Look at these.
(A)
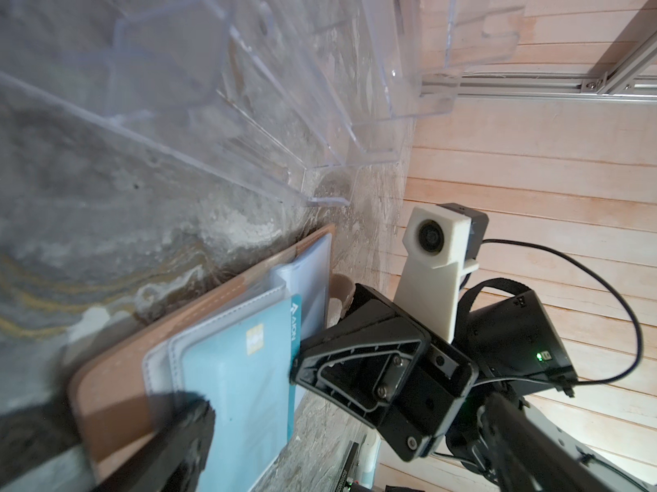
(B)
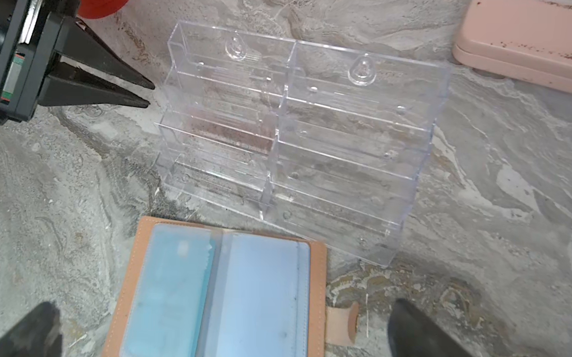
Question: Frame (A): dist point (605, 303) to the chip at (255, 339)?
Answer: It comes to 786 millimetres.

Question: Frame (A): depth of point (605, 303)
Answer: Estimated at 563 millimetres.

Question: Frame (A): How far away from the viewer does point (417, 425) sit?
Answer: Approximately 157 millimetres.

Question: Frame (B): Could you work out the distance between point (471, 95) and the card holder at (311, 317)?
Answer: ~235 millimetres

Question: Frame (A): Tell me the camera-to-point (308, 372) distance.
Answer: Depth: 144 millimetres.

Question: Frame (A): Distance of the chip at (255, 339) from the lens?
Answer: About 114 millimetres.

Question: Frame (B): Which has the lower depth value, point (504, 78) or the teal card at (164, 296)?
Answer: I'd say the teal card at (164, 296).

